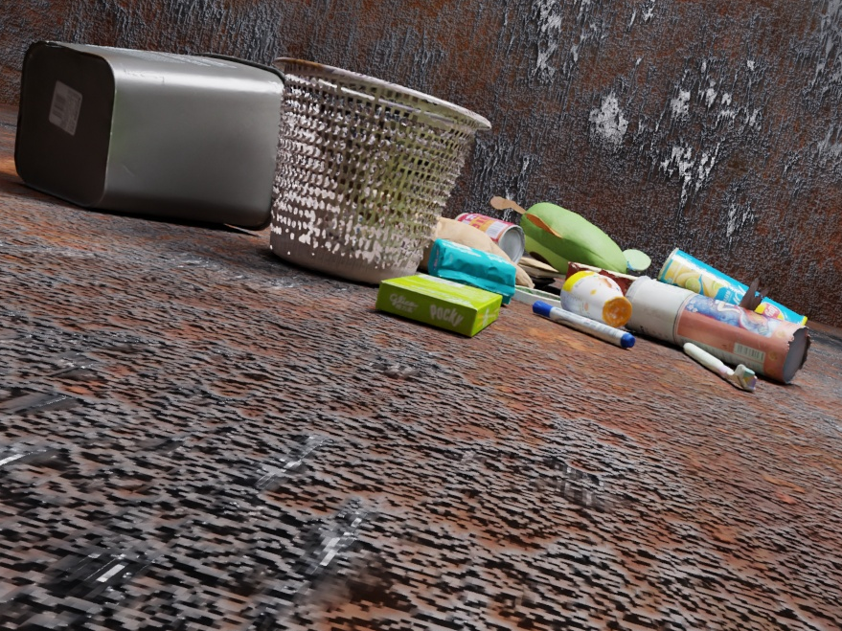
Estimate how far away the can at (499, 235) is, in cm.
126.0
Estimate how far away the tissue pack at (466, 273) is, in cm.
103.7
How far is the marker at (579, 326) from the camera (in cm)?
96.0
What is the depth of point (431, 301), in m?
0.778
